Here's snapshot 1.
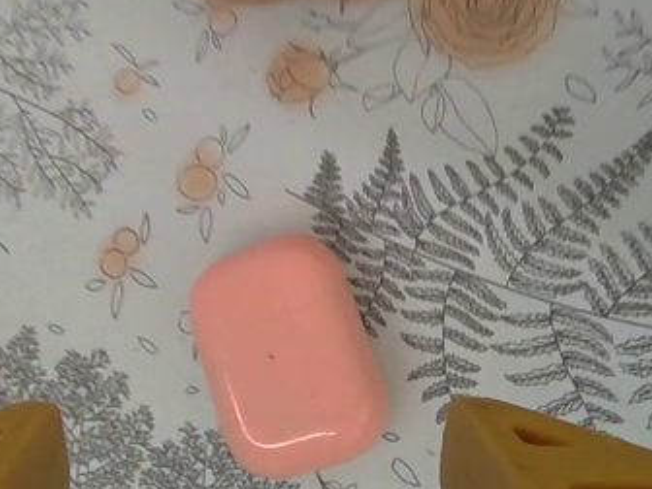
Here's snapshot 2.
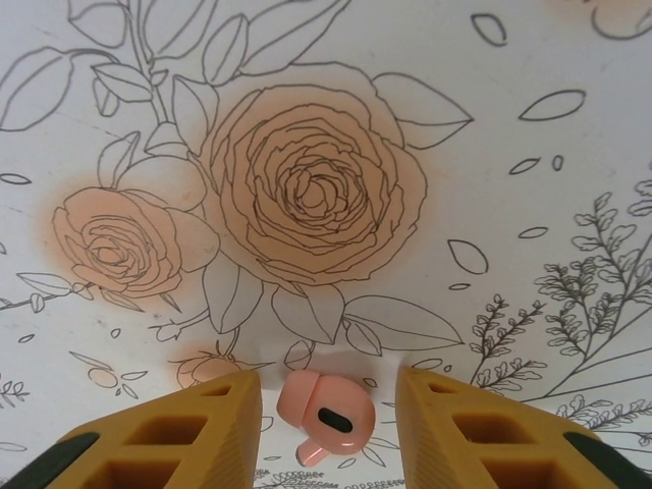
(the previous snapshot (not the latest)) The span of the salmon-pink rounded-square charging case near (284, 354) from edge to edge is 1.7 inches.
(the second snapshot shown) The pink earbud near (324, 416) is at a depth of 3.4 inches.
